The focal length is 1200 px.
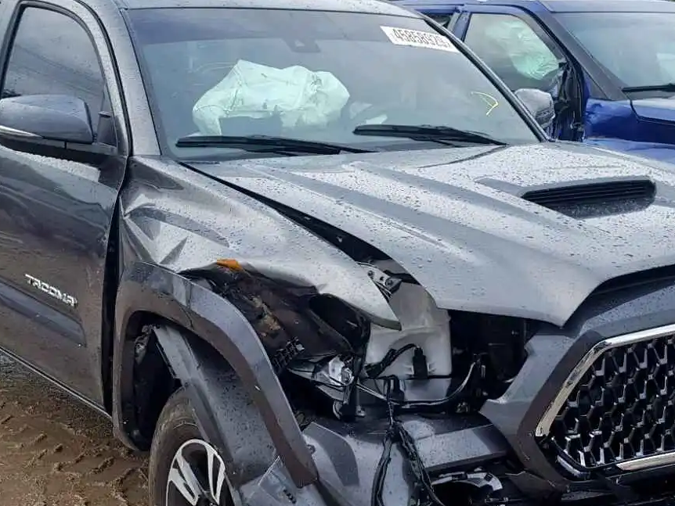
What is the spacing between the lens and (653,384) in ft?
9.10

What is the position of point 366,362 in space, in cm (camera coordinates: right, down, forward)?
(7, 26, 285)

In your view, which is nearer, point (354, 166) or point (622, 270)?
point (622, 270)

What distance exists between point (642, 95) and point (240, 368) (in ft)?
14.9

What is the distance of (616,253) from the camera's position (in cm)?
287

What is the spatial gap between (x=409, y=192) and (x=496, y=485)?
915mm

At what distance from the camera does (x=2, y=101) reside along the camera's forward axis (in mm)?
3768

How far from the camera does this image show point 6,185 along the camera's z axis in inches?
166

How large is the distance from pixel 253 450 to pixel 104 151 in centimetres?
124

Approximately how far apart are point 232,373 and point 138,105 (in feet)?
3.58

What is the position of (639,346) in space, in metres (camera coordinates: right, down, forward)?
(0.69, 0.22, 2.76)

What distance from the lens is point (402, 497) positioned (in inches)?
103

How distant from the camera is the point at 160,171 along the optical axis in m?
3.54

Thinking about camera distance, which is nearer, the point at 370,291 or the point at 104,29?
the point at 370,291

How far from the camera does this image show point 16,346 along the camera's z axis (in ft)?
14.1

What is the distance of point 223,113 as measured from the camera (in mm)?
3870

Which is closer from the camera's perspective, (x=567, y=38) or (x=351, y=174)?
(x=351, y=174)

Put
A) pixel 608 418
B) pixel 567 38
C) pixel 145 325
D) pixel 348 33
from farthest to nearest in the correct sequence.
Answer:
1. pixel 567 38
2. pixel 348 33
3. pixel 145 325
4. pixel 608 418

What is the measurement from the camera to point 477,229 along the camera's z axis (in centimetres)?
298

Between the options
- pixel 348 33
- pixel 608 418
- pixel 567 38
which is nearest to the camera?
pixel 608 418

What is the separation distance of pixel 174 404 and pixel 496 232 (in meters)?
1.03

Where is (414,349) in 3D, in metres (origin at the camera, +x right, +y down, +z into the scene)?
(0.18, 0.23, 2.86)

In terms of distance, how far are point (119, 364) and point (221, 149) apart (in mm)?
734
